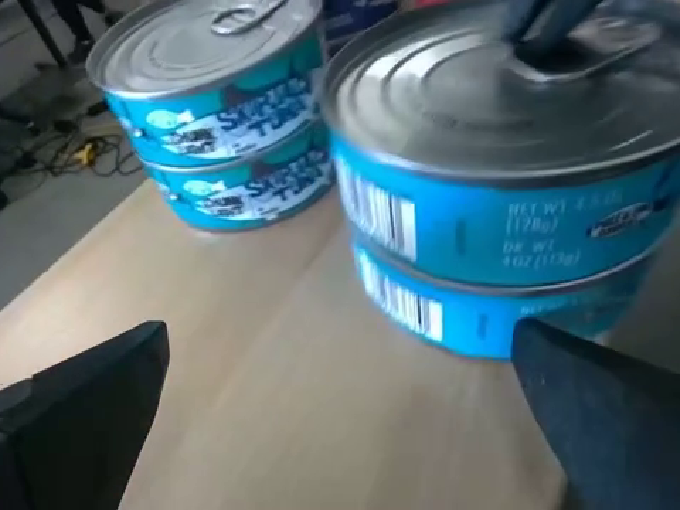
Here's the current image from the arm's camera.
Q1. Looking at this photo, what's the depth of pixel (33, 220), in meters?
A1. 1.959 m.

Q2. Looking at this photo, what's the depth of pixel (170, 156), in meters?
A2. 0.152 m.

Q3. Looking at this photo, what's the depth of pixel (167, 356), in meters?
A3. 0.105 m.

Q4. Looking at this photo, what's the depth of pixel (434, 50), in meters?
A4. 0.115 m.

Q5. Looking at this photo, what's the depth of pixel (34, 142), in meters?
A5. 2.457 m.

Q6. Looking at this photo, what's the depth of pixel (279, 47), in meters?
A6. 0.139 m.

